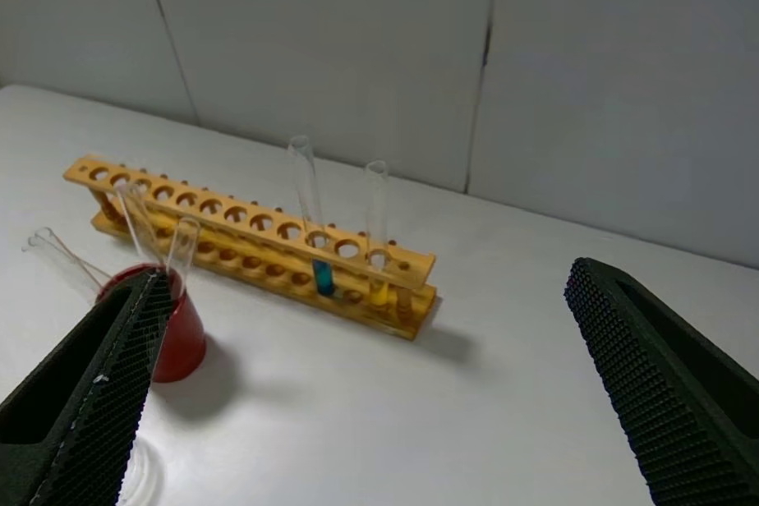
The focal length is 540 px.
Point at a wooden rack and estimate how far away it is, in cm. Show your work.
Position in the image: (263, 265)
Edges: (64, 173), (433, 301)
Size in pixels = sqrt((433 - 64)^2 + (301 - 173)^2) = 391 px
Actual size ≈ 41.3 cm
Distance = focal length * actual size / size in pixels = 540 * 41.3 / 391 = 57.0 cm
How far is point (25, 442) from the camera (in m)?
0.08
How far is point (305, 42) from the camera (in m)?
0.58
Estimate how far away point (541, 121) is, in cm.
51.9
